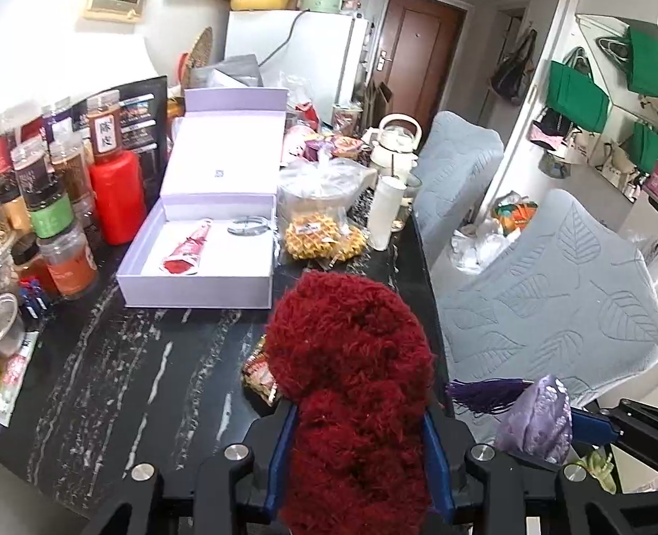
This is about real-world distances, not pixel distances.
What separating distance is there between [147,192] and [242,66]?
388 mm

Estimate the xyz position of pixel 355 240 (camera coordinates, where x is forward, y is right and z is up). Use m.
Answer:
(0.543, 0.044, 0.046)

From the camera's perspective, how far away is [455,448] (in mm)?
72

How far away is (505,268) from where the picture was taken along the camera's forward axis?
63.0 centimetres

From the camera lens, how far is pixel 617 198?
142.7 centimetres

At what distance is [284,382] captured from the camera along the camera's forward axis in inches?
3.77

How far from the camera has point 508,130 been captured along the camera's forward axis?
1.81m

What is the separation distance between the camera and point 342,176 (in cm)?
54.6

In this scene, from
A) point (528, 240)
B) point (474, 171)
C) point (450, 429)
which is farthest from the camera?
point (474, 171)

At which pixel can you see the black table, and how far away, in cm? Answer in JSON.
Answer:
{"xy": [112, 351], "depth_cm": 34.3}

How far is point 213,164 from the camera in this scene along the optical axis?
56.3cm

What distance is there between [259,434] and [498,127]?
254.0 centimetres

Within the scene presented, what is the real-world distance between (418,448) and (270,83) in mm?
1001

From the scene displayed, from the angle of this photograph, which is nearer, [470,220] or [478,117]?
[470,220]

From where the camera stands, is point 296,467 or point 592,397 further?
point 592,397

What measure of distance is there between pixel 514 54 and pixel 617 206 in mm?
1263

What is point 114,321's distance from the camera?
1.242 feet

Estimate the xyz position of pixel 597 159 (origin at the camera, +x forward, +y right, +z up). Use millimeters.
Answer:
(1574, 1843, 853)
